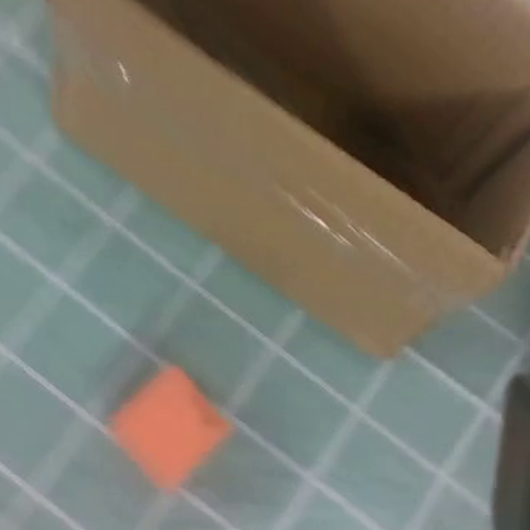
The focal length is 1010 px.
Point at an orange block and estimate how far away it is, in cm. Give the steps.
Position in the image: (169, 426)
Edge pixels: (137, 394), (201, 461)
Size in the image = sqrt((201 - 137)^2 + (461 - 394)^2) = 93 px
Real size: about 3.9 cm
Depth = focal length * real size / size in the image = 1010 * 3.9 / 93 = 42.4 cm
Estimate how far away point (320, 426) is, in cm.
47.2
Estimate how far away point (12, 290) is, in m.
0.473
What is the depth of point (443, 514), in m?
0.466
